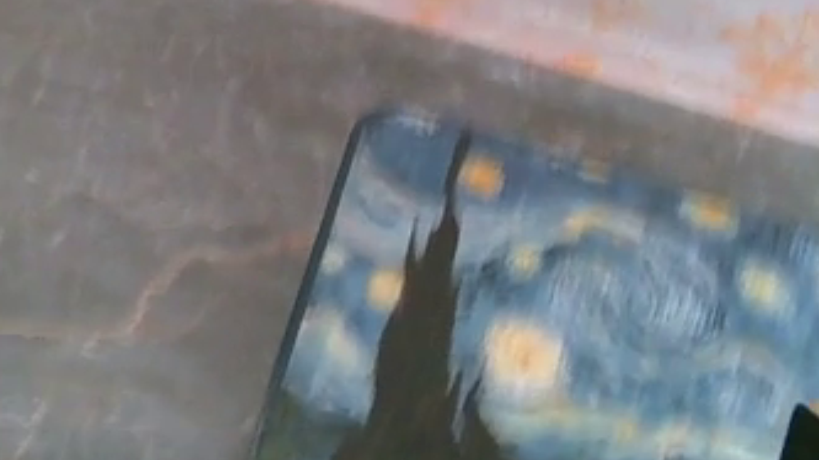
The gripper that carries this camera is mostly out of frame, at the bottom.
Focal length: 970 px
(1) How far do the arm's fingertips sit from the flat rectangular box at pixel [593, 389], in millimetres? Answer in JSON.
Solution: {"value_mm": 180}
